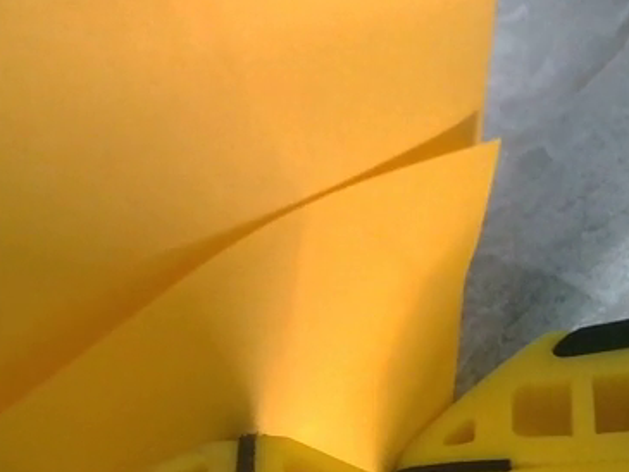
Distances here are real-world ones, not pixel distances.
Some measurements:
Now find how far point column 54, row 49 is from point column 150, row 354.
Somewhere around 1.3 inches.
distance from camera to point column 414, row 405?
I'd estimate 4.8 inches.
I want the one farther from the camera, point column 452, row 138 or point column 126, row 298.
Point column 452, row 138, by depth.
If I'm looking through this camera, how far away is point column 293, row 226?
It's 3.3 inches away.
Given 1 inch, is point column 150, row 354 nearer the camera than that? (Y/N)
N
